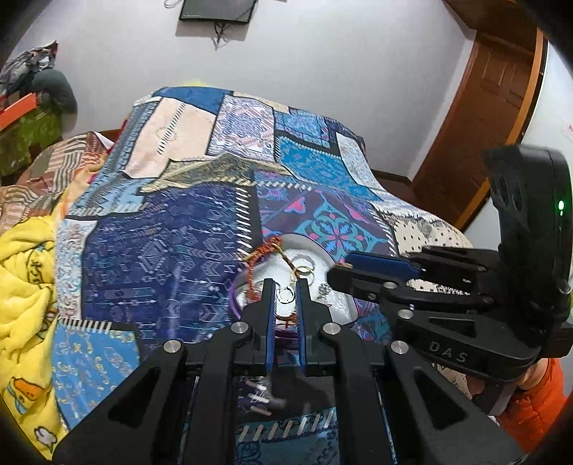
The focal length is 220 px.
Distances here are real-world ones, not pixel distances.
Operator: What distance is there between point (256, 359) and point (223, 344)?
Robot: Close to 0.5 inches.
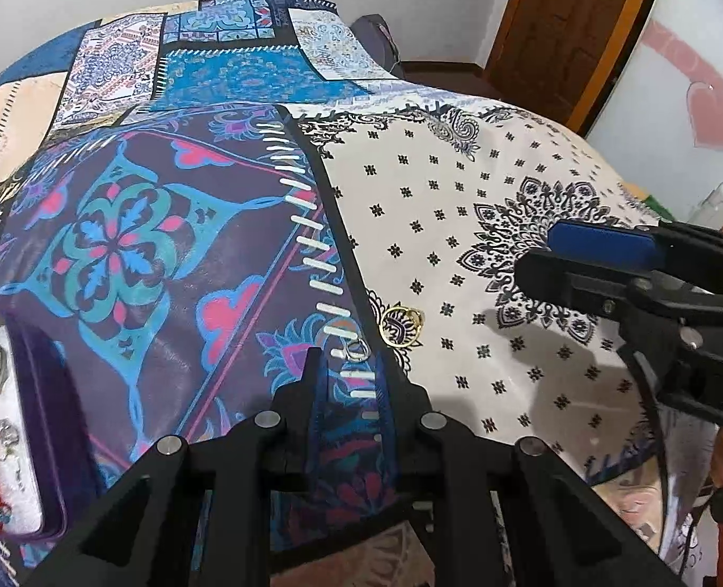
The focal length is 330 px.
Operator: What distance is there between point (588, 132) and point (494, 328)?
Robot: Close to 44.9 inches.
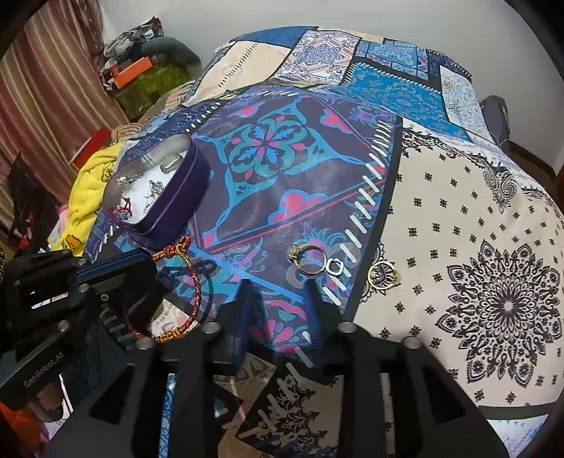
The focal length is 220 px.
Operator: What distance is there between point (173, 204) and point (195, 397)?
Robot: Close to 5.0 inches.
